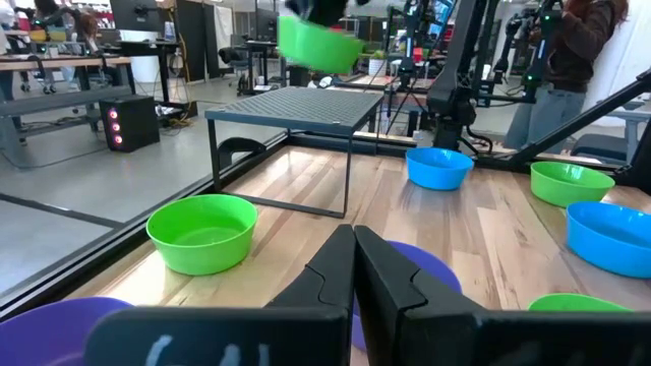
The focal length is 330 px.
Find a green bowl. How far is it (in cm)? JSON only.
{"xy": [199, 228], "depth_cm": 41.9}
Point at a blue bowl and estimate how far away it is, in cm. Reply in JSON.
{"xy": [613, 255], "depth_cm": 37.1}
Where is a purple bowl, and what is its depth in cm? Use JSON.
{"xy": [439, 265], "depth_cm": 30.7}
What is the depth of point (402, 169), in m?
0.678
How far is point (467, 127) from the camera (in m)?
0.734
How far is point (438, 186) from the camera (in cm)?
58.1
